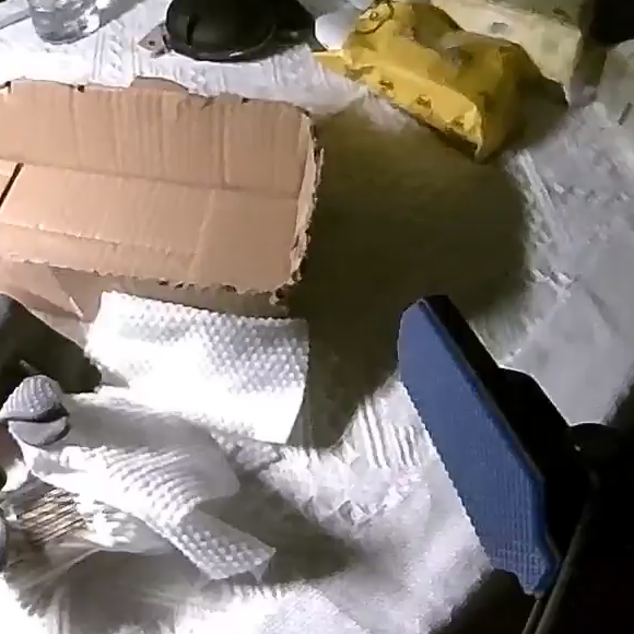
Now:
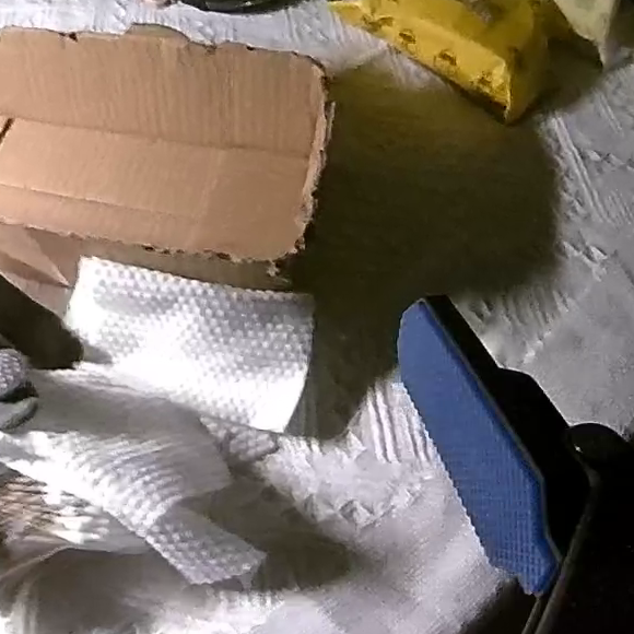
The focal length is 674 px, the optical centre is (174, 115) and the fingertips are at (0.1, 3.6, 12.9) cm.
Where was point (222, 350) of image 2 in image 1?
[228, 372]
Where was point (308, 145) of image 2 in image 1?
[298, 187]
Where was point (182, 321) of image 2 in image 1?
[192, 347]
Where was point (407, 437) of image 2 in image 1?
[395, 445]
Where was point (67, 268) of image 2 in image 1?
[87, 302]
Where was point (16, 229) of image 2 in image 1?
[41, 267]
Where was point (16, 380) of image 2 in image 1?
[49, 403]
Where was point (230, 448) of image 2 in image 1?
[237, 459]
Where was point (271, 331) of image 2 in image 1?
[272, 354]
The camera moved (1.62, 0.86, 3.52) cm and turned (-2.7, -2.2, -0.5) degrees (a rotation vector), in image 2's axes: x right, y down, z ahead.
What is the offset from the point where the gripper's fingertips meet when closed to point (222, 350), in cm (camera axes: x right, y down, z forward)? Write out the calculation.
Same point in image 1: (228, 372)
Lens distortion: significant, but it mostly cancels in the depth
Without the rotation = (228, 372) rotated by (2.7, 2.2, 0.5) degrees = (251, 338)
Parallax in x = 251 - 222 = 29 px
Pixels from centre = 251 - 174 = 77 px
Depth = (focal length × move right - pixels from centre × move ahead) / parallax = (674 × 1.62 - 77 × 3.52) / 29 = (1091.88 - 271.04) / 29 = 820.84 / 29 = 28.3 cm
Right of the camera ≈ 2.1 cm
Down from the camera ≈ 10.3 cm
From the fingertips = (right, down, depth) - fingertips = (2.1, 10.3, 28.3) - (0.1, 3.6, 12.9) = (2.0, 6.7, 15.4) cm
If I closed now, would that point be between the fingertips? no
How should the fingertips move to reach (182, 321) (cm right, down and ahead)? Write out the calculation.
Same point in image 1: (192, 347)
Lens distortion: small
Without the rotation = (192, 347) rotated by (2.7, 2.2, 0.5) degrees = (216, 313)
Parallax in x = 216 - 182 = 34 px
Pixels from centre = 216 - 174 = 42 px
Depth = (focal length × move right - pixels from centre × move ahead) / parallax = (674 × 1.62 - 42 × 3.52) / 34 = (1091.88 - 147.84) / 34 = 944.04 / 34 = 27.8 cm
Right of the camera ≈ 0.3 cm
Down from the camera ≈ 8.8 cm
From the fingertips = (right, down, depth) - fingertips = (0.3, 8.8, 27.8) - (0.1, 3.6, 12.9) = (0.2, 5.2, 14.9) cm
If I closed now, would that point be between the fingertips? no
